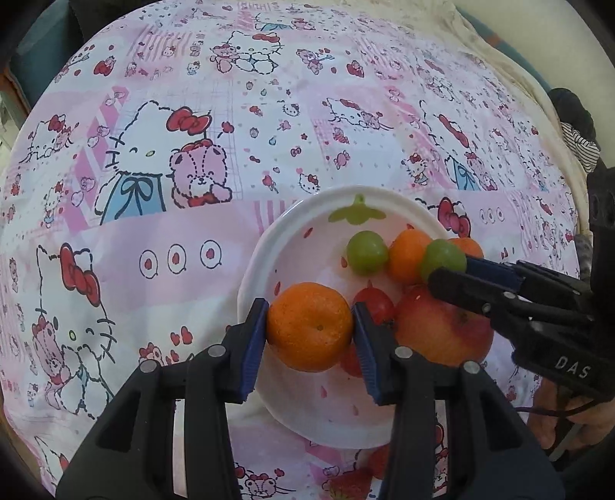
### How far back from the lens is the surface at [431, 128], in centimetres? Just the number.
23.4

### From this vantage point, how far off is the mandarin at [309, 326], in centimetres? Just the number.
9.6

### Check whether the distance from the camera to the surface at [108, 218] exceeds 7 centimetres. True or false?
true

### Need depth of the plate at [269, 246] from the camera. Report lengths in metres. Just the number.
0.146

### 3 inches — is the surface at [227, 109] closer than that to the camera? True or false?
false

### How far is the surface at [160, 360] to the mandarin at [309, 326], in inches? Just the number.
4.4

